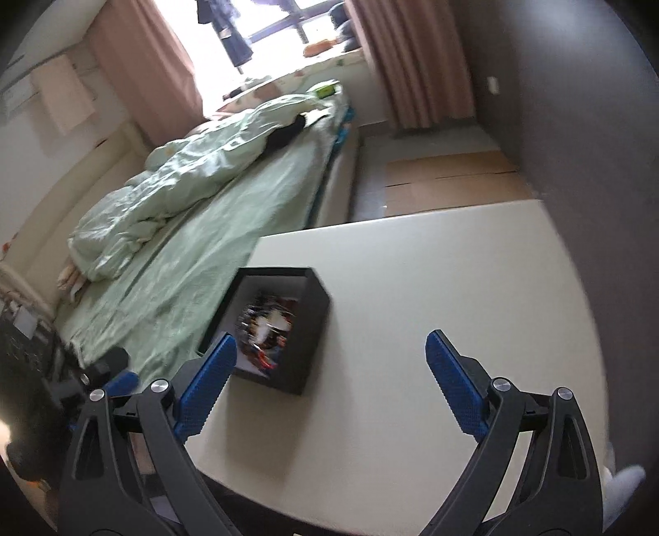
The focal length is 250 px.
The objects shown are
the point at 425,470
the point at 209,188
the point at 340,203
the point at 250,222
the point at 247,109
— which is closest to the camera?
the point at 425,470

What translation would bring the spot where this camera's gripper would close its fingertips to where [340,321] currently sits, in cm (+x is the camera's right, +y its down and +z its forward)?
(0.9, 2.4, 13.3)

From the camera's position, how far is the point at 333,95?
109.9 centimetres

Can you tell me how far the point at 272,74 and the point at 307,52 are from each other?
1.260ft

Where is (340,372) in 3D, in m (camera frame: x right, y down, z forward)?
(0.010, 0.102, 0.223)

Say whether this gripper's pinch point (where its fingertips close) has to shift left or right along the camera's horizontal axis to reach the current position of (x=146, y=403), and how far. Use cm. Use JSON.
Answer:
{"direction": "left", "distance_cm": 6.0}

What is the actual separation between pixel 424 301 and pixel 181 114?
2.157m

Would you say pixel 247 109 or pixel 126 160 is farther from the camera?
pixel 126 160

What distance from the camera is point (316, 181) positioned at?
2.303 ft

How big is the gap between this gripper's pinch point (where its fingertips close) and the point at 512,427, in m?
0.098

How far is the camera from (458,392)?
0.074m

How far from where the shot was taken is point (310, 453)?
0.176 meters

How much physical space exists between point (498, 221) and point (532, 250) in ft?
0.197

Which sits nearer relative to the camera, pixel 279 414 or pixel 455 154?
pixel 279 414

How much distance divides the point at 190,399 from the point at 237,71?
303.7cm

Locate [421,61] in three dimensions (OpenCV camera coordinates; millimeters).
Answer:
(517, -1156, 1029)

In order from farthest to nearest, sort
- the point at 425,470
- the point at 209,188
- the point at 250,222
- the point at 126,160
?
1. the point at 126,160
2. the point at 209,188
3. the point at 250,222
4. the point at 425,470

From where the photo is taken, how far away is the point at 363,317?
254 millimetres

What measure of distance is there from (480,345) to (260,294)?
0.245 meters

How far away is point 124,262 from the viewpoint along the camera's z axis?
66.9 cm

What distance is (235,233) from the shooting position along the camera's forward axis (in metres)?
0.462

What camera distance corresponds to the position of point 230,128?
1067 mm

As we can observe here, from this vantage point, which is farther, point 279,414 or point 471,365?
point 279,414

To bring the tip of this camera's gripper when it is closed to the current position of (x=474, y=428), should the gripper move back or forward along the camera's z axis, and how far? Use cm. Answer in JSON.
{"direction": "back", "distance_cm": 7.1}

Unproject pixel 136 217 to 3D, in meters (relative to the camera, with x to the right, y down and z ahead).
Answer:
(-0.724, -0.175, 0.734)

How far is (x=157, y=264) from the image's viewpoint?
21.08 inches

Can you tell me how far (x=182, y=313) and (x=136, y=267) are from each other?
1.334 feet
